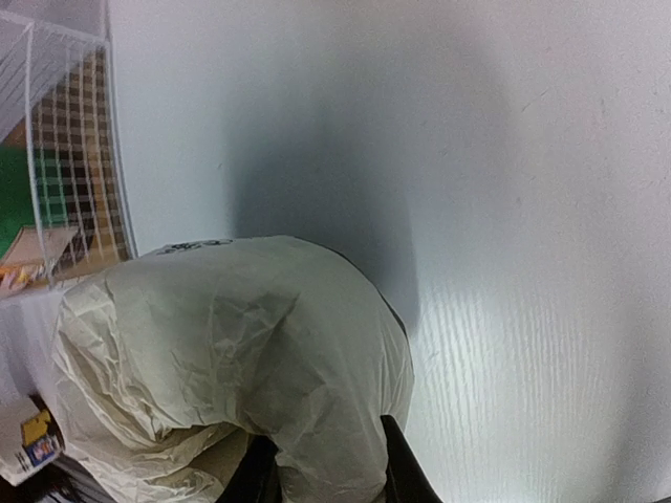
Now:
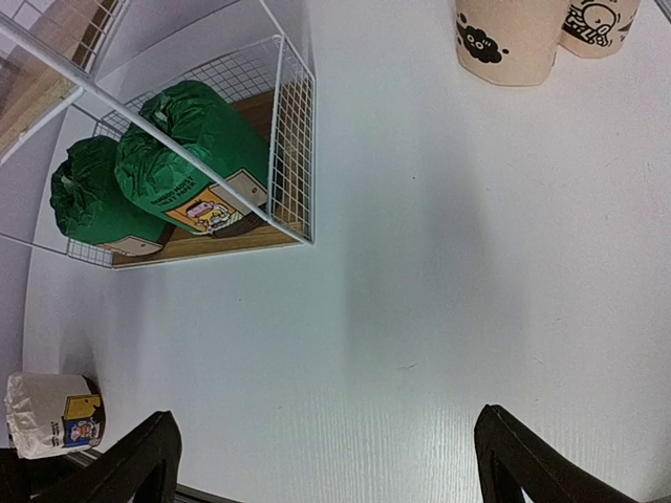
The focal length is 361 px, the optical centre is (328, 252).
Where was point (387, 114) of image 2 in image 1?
[177, 77]
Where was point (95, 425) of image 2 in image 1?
[53, 438]
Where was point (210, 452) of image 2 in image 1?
hidden
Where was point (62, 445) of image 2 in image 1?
[32, 467]
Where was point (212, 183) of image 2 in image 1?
out of view
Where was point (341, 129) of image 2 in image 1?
[133, 110]
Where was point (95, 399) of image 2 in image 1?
[44, 415]
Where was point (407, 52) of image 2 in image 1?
out of view
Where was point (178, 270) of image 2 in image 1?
[51, 296]
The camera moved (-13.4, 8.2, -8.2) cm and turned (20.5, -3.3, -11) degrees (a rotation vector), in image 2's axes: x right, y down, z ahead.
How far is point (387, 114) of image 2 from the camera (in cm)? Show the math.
Same point in image 1: (177, 77)
Lens distortion: too large to triangulate
Estimated depth ≈ 33.8 cm
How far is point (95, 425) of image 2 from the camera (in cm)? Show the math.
Same point in image 1: (53, 438)
Lens distortion: too large to triangulate
Estimated depth ≈ 37.2 cm
